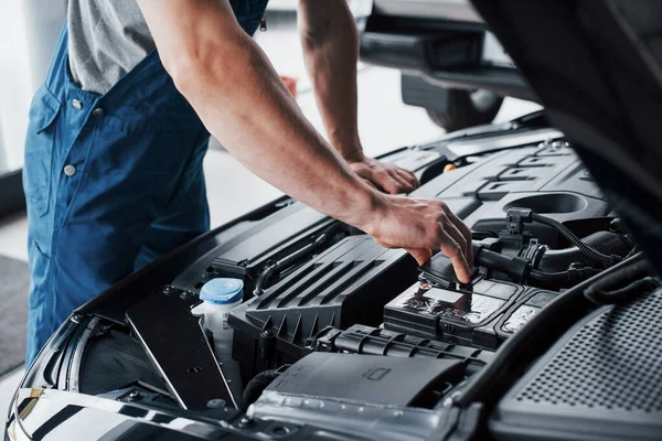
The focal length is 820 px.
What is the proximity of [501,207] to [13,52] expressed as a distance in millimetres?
2520

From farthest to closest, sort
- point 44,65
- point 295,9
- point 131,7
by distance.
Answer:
point 295,9 → point 44,65 → point 131,7

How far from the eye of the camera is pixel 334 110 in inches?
72.3

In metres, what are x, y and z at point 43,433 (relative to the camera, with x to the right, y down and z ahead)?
(-0.37, 0.28, 1.05)

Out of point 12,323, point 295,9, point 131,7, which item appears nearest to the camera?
point 131,7

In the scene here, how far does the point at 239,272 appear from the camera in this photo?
1453 mm

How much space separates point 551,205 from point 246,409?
2.45 ft

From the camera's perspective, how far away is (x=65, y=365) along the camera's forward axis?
1.28 m

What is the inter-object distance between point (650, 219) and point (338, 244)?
2.71ft

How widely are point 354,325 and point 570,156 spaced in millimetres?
835

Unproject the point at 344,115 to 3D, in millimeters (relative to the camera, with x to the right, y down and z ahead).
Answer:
(31, -237, 1833)

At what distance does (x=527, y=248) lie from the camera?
133 centimetres

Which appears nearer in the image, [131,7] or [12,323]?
[131,7]

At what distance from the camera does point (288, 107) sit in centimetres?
117

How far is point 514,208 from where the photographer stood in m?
1.38

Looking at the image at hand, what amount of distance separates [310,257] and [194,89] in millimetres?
463

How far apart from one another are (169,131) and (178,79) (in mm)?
361

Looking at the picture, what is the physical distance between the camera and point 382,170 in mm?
1726

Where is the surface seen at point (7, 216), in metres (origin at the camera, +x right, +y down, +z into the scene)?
(-1.33, -0.02, 3.35)

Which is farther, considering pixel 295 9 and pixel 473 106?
pixel 295 9

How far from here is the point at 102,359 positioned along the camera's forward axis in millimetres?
1324

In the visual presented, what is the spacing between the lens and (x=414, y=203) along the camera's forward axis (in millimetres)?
1256
